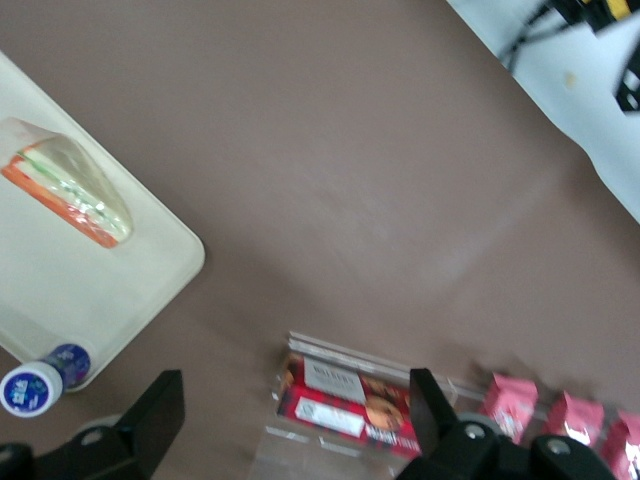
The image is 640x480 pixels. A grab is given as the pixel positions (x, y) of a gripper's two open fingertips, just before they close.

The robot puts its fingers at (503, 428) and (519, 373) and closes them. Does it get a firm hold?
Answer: Yes

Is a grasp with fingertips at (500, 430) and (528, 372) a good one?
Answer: Yes

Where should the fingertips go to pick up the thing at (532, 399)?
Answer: [[486, 418], [528, 371]]

